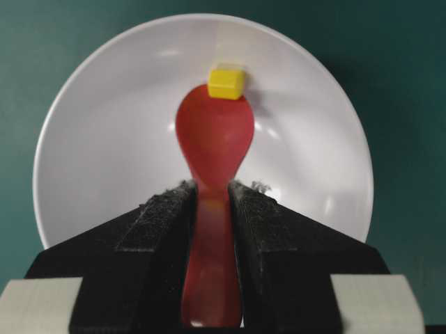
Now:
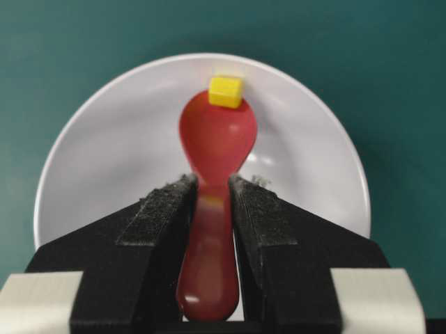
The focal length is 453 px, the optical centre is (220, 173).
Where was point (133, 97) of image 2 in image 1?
[128, 59]
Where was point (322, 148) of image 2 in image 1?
[330, 124]
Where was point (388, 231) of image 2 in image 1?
[398, 188]
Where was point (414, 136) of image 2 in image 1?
[442, 86]
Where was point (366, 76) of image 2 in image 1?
[398, 11]
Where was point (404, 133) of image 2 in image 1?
[431, 82]
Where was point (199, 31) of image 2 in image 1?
out of view
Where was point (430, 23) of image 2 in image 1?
out of view
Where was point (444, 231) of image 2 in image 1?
out of view
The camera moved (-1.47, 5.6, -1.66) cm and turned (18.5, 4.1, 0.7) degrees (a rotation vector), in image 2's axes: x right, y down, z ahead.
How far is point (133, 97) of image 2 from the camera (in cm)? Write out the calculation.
Same point in image 1: (128, 59)
Lens distortion: small
With the camera's turn undone = (128, 59) rotated by (-18.5, -4.1, -0.7) degrees = (96, 208)
Disparity in y = 208 - 97 = 111 px
Pixels from centre = 208 - 173 = 35 px
Depth = (focal length · move down - pixels from centre · move ahead) / disparity = (453 · 5.6 - 35 · (-1.66)) / 111 = (2536.8 - (-58.1)) / 111 = 2594.9 / 111 = 23.4 cm
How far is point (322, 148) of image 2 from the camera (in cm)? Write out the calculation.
Same point in image 1: (330, 124)
Lens distortion: small
With the camera's turn undone = (330, 124) rotated by (-18.5, -4.1, -0.7) degrees = (298, 271)
Disparity in y = 271 - 148 = 123 px
Pixels from centre = 271 - 173 = 98 px
Depth = (focal length · move down - pixels from centre · move ahead) / disparity = (453 · 5.6 - 98 · (-1.66)) / 123 = (2536.8 - (-162.68)) / 123 = 2699.48 / 123 = 21.9 cm
